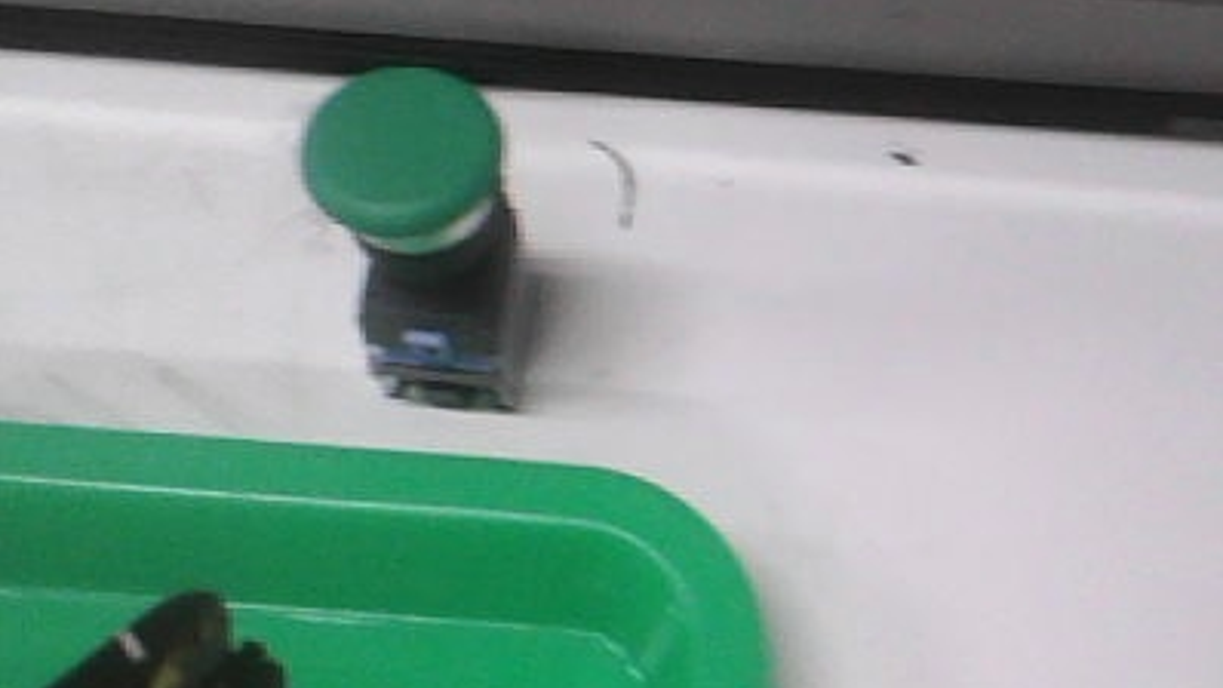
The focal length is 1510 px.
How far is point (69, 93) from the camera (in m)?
0.38
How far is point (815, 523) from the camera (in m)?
0.32
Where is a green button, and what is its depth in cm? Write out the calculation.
Pixel: (404, 145)
Edge pixels: (302, 159), (499, 159)
Apparent span = 499 − 302 = 197 px
Actual span ≈ 3.5 cm
Depth = focal length × actual span ÷ apparent span = 1510 × 3.5 ÷ 197 = 26.8 cm
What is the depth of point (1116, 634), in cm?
30.8
